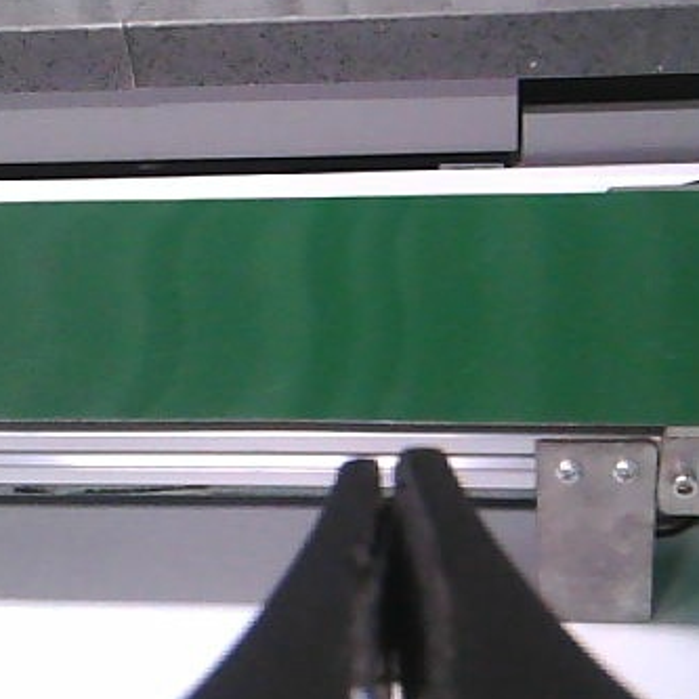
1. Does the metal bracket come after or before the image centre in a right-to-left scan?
before
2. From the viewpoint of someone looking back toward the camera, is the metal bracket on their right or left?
left
